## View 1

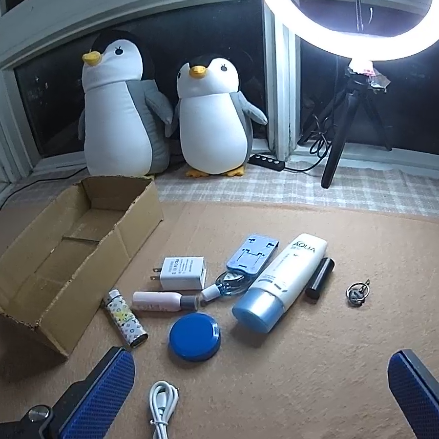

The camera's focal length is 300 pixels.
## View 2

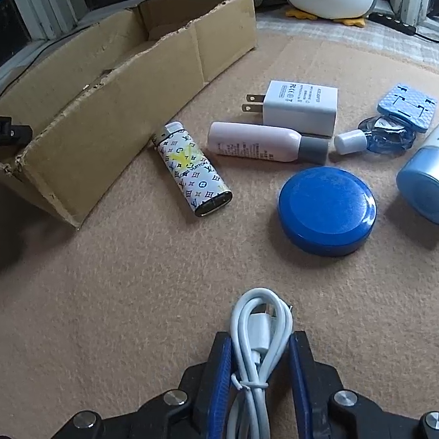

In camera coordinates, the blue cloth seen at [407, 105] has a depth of 17.3 centimeters.
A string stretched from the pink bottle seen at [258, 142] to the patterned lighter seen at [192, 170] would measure 4.1 centimeters.
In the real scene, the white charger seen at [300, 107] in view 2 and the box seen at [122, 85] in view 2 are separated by 10.8 centimeters, point to point.
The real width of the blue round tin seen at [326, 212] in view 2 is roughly 4.9 centimeters.
